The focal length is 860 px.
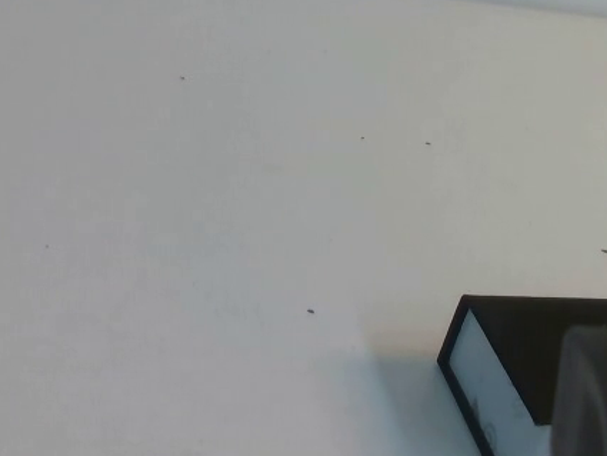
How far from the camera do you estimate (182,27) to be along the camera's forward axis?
0.542 meters

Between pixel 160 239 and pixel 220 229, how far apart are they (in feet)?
0.091

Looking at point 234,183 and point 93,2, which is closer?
point 234,183

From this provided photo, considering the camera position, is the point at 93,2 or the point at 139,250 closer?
the point at 139,250

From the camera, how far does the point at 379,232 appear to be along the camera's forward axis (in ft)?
1.304

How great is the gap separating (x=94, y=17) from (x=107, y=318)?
27.1cm

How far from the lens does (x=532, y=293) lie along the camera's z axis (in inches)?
14.84

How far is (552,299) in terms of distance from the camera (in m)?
0.323

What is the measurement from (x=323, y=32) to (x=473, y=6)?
0.493ft

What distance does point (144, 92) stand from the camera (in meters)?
0.467

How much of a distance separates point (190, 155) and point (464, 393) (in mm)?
183

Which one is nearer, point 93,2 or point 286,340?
point 286,340

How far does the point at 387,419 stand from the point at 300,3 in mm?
383

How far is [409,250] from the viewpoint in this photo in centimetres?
39.0

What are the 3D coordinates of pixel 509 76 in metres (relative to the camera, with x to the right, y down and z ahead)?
(0.135, -0.099, 0.564)

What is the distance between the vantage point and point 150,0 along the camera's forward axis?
56.7cm

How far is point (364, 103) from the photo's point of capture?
0.501m

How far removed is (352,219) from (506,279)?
0.075 metres

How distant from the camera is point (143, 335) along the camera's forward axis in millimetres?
320

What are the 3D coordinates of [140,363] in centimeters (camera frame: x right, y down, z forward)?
(-5.8, 4.8, 30.9)

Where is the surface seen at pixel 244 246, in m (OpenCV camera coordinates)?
(-0.025, 0.008, 0.372)
